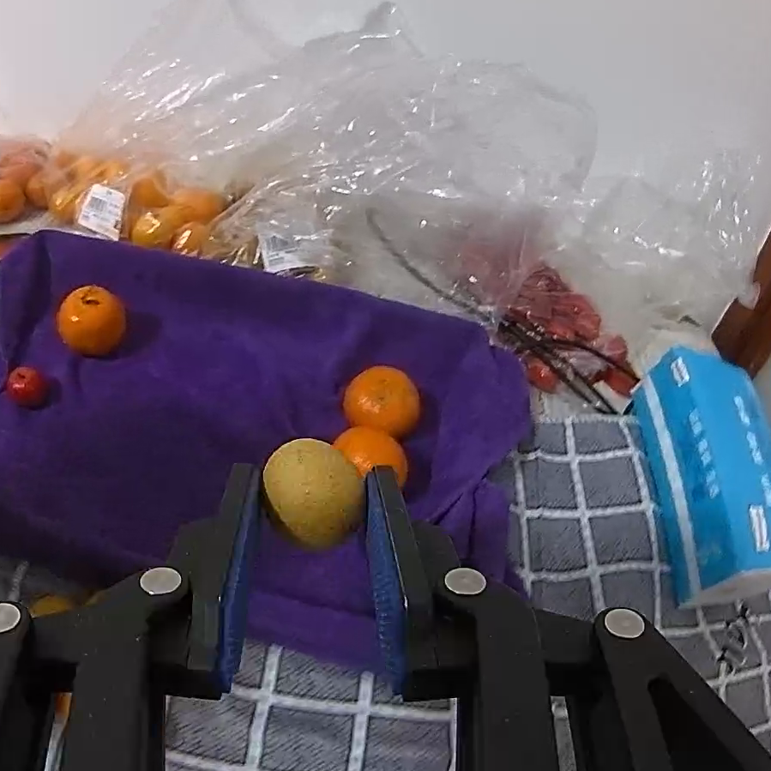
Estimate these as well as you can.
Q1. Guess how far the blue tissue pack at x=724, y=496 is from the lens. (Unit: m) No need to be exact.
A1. 0.21 m

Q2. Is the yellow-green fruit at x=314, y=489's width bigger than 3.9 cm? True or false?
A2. false

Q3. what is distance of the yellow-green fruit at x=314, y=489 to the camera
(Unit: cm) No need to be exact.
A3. 11 cm

